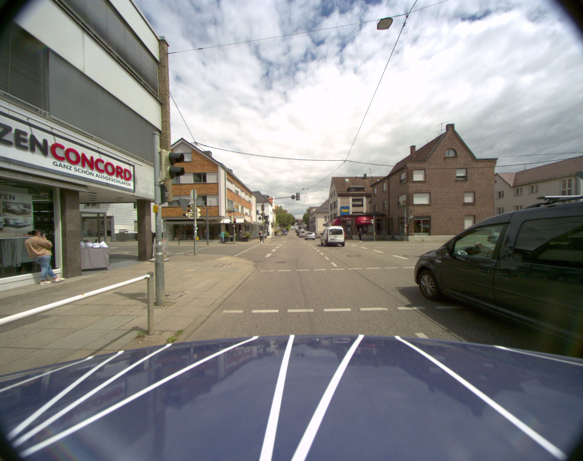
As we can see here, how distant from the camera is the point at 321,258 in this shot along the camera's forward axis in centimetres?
1209

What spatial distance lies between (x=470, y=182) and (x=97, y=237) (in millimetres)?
35561

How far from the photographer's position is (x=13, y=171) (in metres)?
4.77

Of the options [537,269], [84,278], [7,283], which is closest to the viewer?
[537,269]

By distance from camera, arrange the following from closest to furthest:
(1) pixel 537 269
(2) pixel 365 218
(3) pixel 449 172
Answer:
(1) pixel 537 269, (3) pixel 449 172, (2) pixel 365 218

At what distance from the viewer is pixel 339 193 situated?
47865mm

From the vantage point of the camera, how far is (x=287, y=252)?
49.6 feet

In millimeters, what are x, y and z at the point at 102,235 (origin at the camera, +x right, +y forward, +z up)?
(-8903, 9559, -119)

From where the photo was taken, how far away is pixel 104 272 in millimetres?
7705

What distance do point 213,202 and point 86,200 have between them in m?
16.8

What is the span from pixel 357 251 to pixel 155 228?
1323cm

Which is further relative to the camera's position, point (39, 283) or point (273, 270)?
point (273, 270)

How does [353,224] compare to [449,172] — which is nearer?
[449,172]

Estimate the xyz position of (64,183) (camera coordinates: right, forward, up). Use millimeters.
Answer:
(-6503, 5836, 1410)

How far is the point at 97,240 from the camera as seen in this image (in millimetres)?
9455

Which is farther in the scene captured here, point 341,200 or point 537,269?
point 341,200

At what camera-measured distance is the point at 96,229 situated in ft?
30.9

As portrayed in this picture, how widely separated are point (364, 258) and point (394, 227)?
830 inches

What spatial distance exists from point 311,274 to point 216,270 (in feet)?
13.1

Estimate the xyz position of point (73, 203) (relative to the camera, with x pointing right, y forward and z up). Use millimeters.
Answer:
(-6841, 6397, 902)

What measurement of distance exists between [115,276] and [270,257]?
7302 mm

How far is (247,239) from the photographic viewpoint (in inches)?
1086

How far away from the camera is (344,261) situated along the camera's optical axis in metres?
10.6
